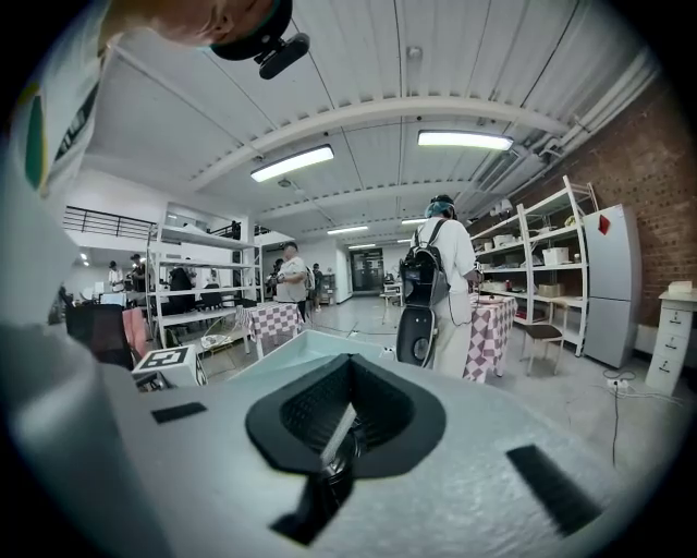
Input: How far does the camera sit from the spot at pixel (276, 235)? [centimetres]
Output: Around 556.0 centimetres
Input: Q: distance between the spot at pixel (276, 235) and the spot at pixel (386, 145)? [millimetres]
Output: Around 4803 millimetres
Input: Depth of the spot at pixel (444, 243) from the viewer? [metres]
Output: Around 1.001 metres
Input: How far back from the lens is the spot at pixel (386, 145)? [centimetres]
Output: Around 207.9 centimetres
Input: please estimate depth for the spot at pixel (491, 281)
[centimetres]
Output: Around 302.3 centimetres
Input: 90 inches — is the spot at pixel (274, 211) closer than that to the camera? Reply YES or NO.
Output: NO
